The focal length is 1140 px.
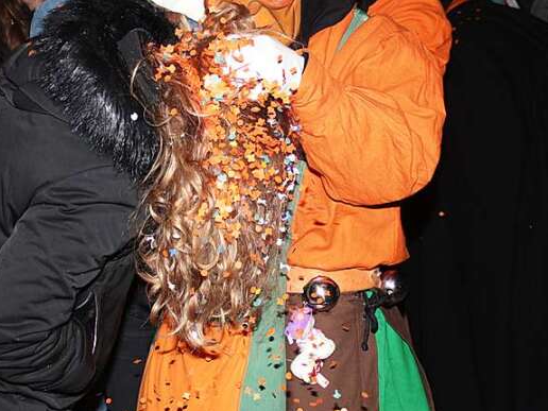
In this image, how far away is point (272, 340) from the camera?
2369 millimetres

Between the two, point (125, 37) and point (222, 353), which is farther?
point (222, 353)

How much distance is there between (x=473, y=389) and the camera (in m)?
3.78

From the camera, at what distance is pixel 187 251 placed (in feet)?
6.73

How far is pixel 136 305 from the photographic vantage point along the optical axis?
3.02 m

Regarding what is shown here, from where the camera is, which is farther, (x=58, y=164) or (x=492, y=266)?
(x=492, y=266)

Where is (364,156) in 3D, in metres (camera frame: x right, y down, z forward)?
(0.17, -0.09, 2.12)

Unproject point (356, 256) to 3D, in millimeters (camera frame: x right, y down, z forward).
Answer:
(171, 106, 2395)

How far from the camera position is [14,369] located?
6.58ft

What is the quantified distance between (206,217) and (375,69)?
0.48 metres

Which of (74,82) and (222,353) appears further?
(222,353)

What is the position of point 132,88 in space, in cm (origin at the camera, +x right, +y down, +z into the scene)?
(-24, -20, 193)

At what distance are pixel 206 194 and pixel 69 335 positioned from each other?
1.18 feet

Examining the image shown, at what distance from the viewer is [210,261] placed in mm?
2087

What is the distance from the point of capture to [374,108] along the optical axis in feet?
6.95

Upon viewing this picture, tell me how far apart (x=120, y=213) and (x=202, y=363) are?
1.83 feet

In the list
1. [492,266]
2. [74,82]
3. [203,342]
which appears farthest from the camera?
[492,266]

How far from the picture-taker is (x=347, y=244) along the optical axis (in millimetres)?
2378

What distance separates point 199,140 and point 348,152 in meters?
0.30

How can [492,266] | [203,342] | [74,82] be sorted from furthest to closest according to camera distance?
[492,266] > [203,342] > [74,82]

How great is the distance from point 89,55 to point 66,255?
1.12ft

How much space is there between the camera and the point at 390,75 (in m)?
2.23

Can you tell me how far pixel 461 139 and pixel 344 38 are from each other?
58.2 inches
